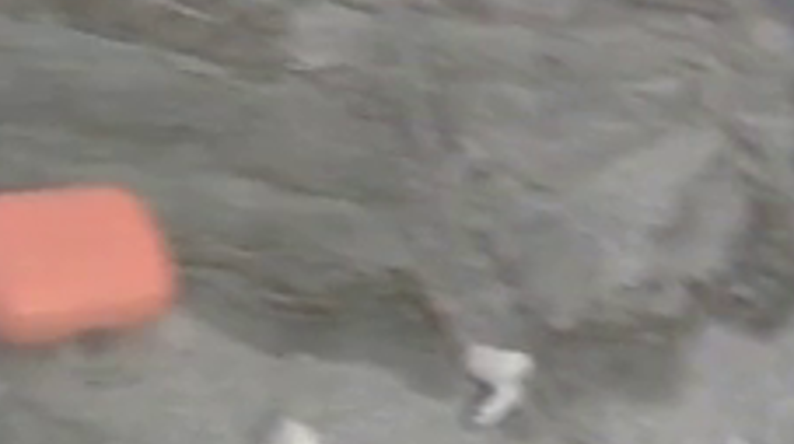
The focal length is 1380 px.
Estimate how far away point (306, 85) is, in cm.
51.0
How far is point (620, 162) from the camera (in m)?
0.616
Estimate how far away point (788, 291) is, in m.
0.641
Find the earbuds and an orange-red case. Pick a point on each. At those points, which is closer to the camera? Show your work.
Earbuds: at (498, 379), depth ≈ 48.4 cm
Orange-red case: at (61, 260), depth ≈ 37.4 cm
Comparison: 37.4 < 48.4
Closer to the camera: orange-red case
